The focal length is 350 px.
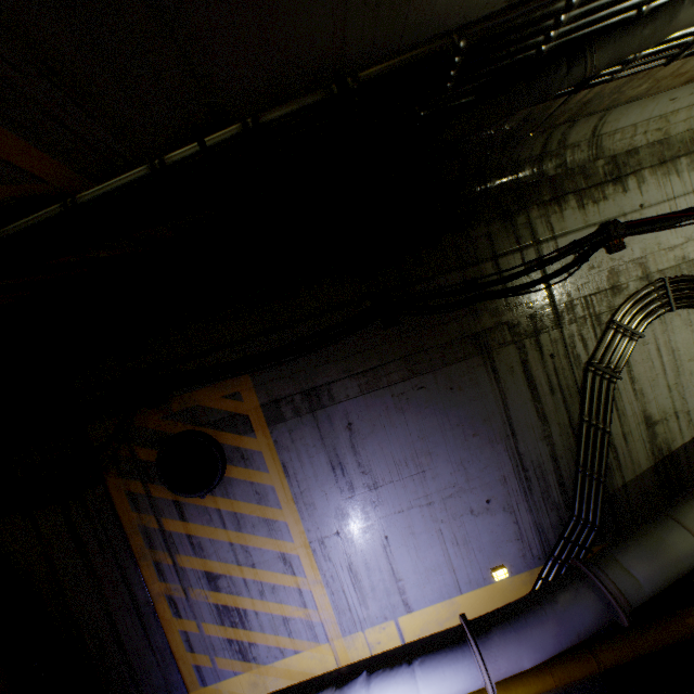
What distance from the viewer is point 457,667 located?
11.0 feet

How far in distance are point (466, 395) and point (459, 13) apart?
143 inches

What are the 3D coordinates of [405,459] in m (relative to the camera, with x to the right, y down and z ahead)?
(0.74, 1.43, 4.43)

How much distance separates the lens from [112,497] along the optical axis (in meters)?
4.28

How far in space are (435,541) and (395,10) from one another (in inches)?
201

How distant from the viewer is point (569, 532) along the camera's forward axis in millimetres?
4500

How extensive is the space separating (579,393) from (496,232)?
2.34m

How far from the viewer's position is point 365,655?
4547mm

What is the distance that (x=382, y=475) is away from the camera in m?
4.43

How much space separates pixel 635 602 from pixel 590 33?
15.6 ft

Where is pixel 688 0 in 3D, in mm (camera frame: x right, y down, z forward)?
(2002, -2034, 2037)

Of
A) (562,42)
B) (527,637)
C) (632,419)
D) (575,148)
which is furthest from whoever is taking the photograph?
(632,419)

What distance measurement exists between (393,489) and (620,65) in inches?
183

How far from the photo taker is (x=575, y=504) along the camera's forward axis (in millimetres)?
4508

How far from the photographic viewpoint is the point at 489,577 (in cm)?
457

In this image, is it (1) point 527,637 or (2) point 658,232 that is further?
(2) point 658,232

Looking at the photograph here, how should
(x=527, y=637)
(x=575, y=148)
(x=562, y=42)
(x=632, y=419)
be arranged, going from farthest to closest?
(x=632, y=419) > (x=575, y=148) > (x=527, y=637) > (x=562, y=42)

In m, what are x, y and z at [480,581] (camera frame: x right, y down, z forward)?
(1.76, 3.09, 4.57)

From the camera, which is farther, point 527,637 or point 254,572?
point 254,572

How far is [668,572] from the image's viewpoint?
336cm

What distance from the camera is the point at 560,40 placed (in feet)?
6.93

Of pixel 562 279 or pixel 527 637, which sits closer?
pixel 527 637

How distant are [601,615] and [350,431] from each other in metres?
3.03
